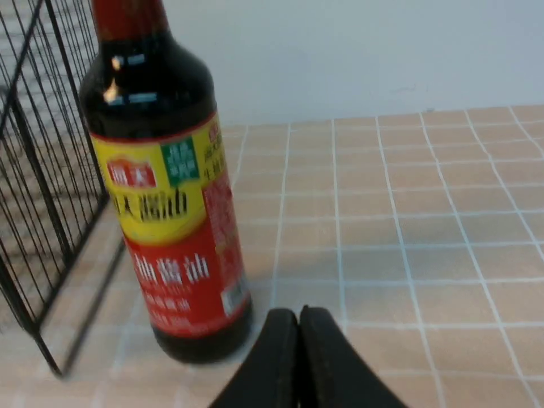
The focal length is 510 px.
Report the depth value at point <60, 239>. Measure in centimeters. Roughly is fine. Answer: 38cm, roughly.
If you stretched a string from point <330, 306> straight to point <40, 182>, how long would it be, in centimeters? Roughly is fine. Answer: Approximately 22cm.
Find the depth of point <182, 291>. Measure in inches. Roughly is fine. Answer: 11in, roughly.
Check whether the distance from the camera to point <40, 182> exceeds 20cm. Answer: yep
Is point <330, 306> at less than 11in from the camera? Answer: nope
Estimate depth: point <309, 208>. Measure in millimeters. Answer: 466mm, roughly.
